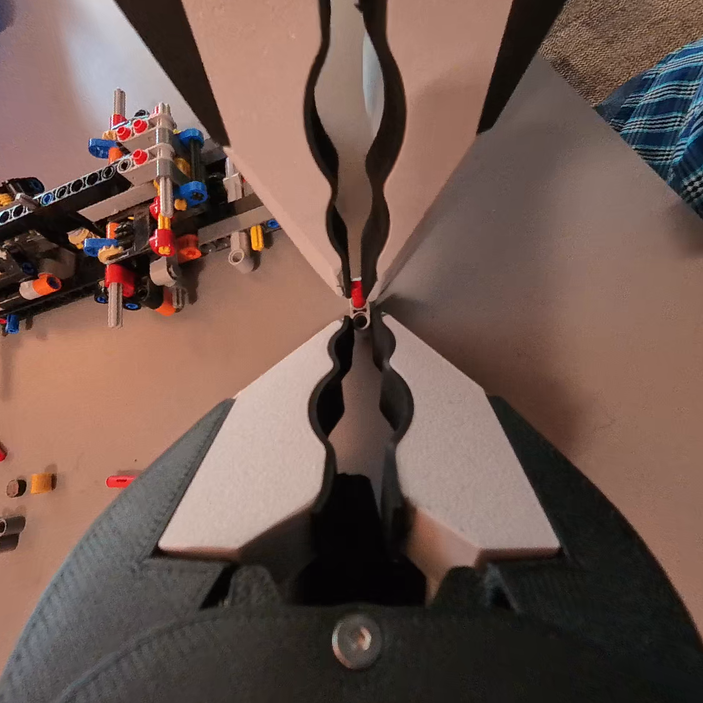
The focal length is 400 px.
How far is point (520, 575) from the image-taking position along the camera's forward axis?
0.06 meters

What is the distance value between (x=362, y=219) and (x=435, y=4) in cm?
9.2

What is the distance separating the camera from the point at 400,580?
12.8 cm

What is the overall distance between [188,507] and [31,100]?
12.19 inches

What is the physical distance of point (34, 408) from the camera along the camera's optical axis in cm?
19.6

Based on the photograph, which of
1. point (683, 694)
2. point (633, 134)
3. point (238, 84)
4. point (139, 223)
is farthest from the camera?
point (633, 134)

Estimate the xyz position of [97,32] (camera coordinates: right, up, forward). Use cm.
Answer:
(-15.3, 19.2, 25.2)

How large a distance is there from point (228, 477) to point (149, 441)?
0.386 ft

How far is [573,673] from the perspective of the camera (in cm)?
4.5

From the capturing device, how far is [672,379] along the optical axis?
0.12 meters

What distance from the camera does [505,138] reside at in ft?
0.52

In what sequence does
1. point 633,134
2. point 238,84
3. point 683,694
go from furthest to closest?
point 633,134, point 238,84, point 683,694

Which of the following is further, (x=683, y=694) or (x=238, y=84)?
(x=238, y=84)

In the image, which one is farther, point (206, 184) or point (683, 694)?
point (206, 184)

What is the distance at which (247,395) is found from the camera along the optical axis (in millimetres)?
96

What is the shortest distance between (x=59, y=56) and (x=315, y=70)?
0.27 metres

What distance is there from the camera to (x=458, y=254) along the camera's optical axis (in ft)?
0.50

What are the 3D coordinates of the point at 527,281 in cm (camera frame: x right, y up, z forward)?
(6.3, 2.4, 14.2)

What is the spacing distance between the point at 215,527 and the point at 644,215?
159mm

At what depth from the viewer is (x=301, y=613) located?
0.167 feet

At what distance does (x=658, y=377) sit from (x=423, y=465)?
0.10 metres

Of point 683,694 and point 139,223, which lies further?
point 139,223

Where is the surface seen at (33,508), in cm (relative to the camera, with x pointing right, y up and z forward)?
(-14.3, -7.1, 18.2)
